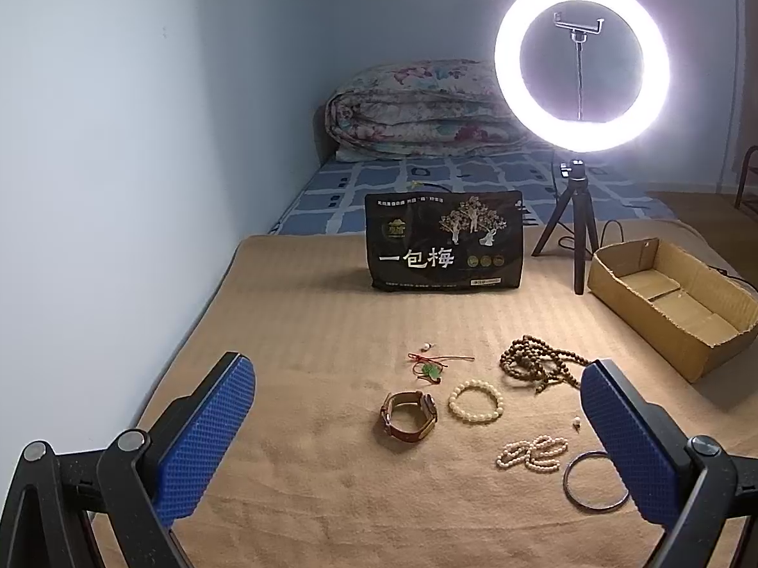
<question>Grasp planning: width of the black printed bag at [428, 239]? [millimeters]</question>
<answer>148</answer>
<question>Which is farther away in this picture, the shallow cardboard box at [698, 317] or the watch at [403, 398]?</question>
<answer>shallow cardboard box</answer>
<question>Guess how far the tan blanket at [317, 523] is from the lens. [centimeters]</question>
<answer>28.1</answer>
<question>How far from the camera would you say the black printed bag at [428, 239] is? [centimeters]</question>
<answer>58.8</answer>
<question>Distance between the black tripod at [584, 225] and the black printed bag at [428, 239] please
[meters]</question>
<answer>0.247</answer>
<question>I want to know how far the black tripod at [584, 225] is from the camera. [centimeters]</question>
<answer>57.8</answer>
